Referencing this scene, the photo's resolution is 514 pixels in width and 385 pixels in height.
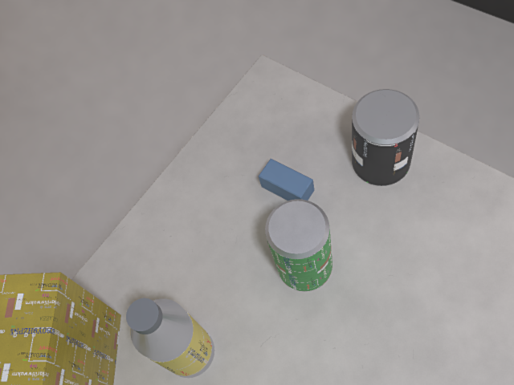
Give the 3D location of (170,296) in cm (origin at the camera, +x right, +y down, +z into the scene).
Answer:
(-10.5, 12.7, 69.9)

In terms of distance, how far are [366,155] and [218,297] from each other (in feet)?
0.801

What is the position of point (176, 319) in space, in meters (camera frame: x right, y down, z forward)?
(-0.076, 0.120, 0.543)

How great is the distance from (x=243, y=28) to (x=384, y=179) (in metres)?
1.374

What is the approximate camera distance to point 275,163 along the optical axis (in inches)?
28.41

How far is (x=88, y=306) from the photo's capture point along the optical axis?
1.992 feet

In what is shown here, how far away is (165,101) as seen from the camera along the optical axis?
1860mm

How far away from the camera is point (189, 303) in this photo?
692 mm

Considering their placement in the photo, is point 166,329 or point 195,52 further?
point 195,52

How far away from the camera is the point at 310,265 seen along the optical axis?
597mm

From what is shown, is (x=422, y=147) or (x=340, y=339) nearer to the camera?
(x=340, y=339)

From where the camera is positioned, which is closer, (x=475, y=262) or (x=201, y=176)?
(x=475, y=262)

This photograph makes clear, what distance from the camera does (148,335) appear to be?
524 mm

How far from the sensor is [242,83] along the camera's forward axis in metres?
0.826

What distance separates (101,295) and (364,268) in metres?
0.323

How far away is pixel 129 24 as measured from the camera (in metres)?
2.033

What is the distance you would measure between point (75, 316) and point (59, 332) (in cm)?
3.6
